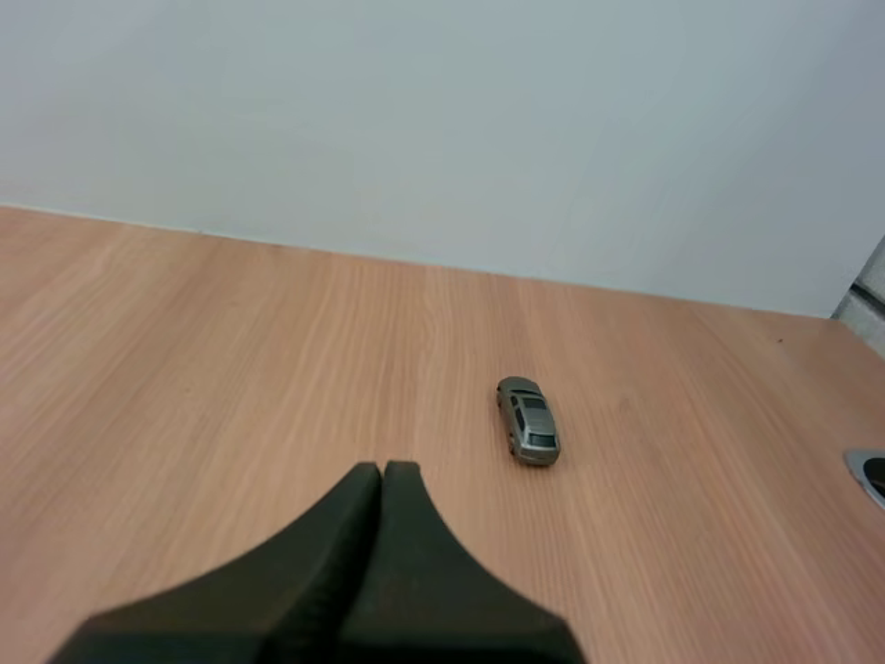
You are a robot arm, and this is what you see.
Side to side, the width of the car at column 523, row 407 is about 26mm.
The camera is separated from the car at column 523, row 407 by 315mm.
